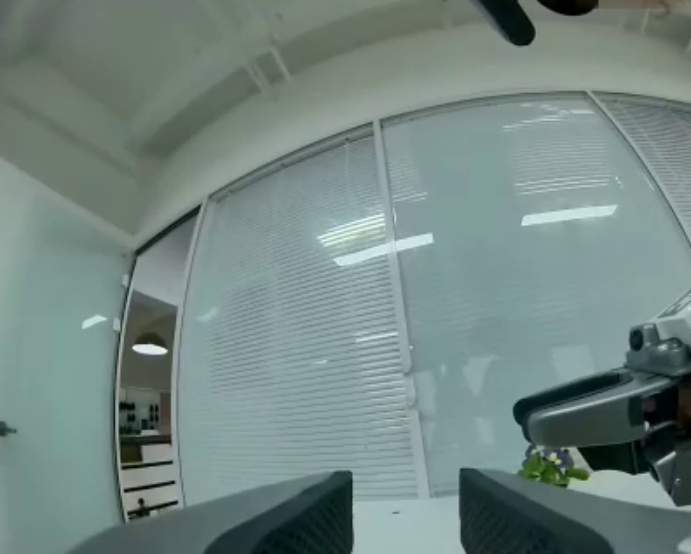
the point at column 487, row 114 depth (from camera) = 107.7 cm
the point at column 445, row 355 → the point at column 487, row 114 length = 114.0 cm
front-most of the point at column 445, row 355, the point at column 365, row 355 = the point at column 445, row 355
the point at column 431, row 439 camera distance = 60.1 cm
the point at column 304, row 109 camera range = 170.2 cm
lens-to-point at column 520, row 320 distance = 63.6 cm
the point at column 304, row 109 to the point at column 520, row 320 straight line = 179.3 cm
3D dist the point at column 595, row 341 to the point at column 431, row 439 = 56.3 cm
